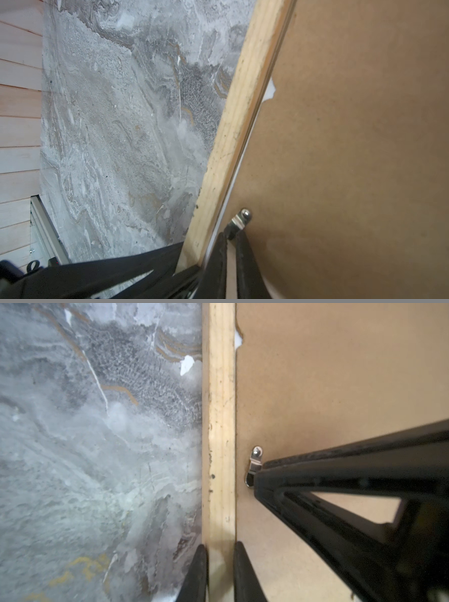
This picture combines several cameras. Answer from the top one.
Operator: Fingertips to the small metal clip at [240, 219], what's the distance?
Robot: ~0.013 metres
